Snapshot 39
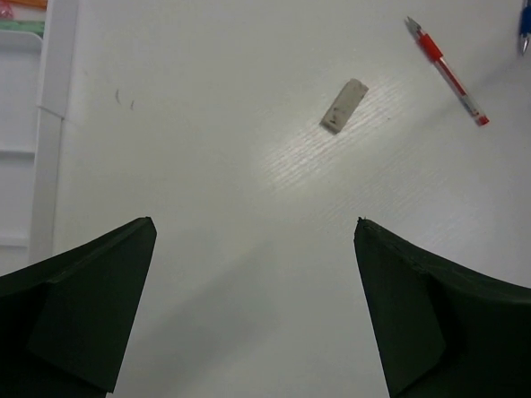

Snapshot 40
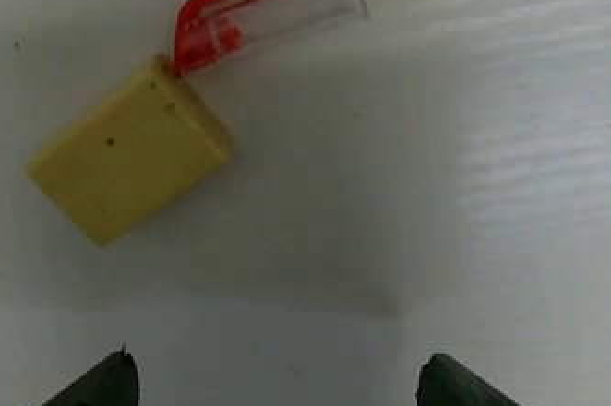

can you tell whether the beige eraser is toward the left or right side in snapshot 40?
Left
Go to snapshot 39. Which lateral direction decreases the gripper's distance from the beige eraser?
Right
